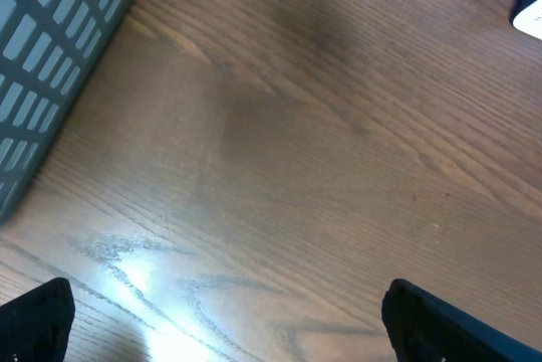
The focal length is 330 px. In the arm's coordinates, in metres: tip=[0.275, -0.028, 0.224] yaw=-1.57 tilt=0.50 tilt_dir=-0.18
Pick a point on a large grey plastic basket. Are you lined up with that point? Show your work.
Large grey plastic basket: pixel (0, 54)
Where the gripper would land: (202, 222)
Offset right in the image: about -0.116 m
Offset up in the image: about 0.104 m
Image right, in the arm's axes = (cos(yaw), sin(yaw)) = (cos(-1.57), sin(-1.57)) = (0.001, -1.000)
Image up, in the arm's axes = (-sin(yaw), cos(yaw)) = (1.000, 0.001)
Move = offset right * image right + offset up * image up = -0.116 * (0.001, -1.000) + 0.104 * (1.000, 0.001) = (0.104, 0.116) m
New position = tip + move = (0.275, -0.028) + (0.104, 0.116) = (0.379, 0.088) m
Length of the move = sqrt(0.104^2 + 0.116^2) = 0.156 m
Lined up (within 0.02 m)? 0.156 >= 0.02, so no
